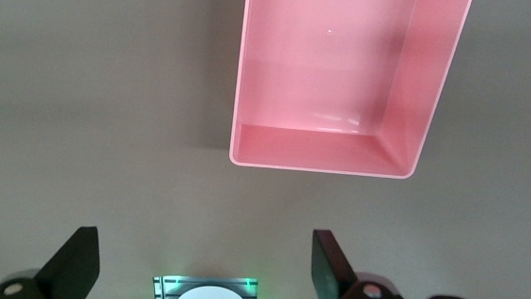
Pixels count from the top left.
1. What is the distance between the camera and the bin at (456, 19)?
Approximately 0.400 metres.
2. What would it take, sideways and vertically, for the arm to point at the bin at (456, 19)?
Slide 0.261 metres to the right and 0.125 metres up.
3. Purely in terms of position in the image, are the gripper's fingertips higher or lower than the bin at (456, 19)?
In the image, the gripper's fingertips appear lower than the bin at (456, 19).
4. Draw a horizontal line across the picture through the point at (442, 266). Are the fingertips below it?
No.
